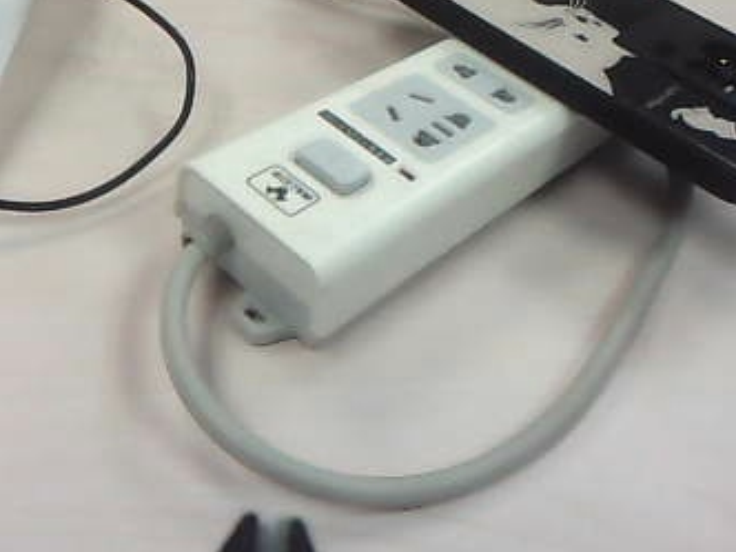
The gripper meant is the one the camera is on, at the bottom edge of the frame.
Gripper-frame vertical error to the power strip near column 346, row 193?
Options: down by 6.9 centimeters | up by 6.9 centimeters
down by 6.9 centimeters
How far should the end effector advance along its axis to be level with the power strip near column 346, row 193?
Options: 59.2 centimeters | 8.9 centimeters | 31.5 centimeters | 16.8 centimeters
16.8 centimeters
